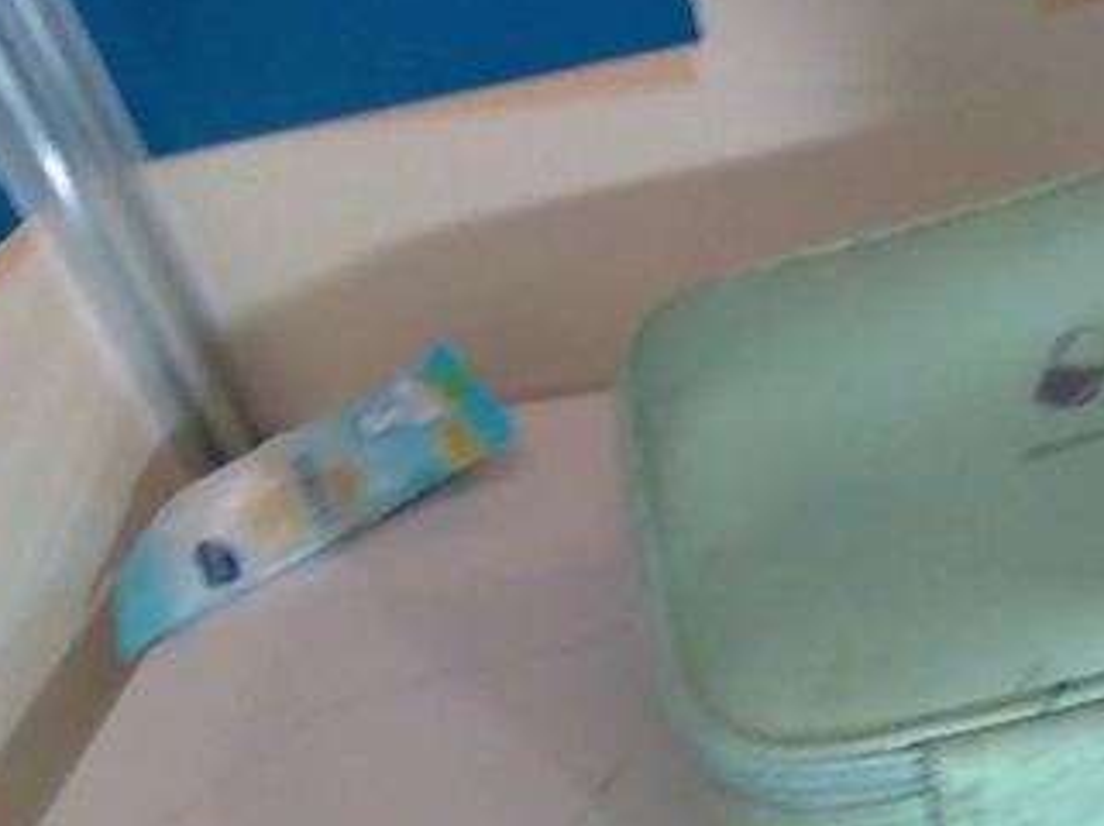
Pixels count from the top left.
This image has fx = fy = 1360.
Q1. I'd like the real length of the small blue-white packet, please. (in cm) Leave out the unit.
A1. 17.3

Q2. What's the camera's distance to the small blue-white packet in cm? Leave out the unit.
A2. 55.4

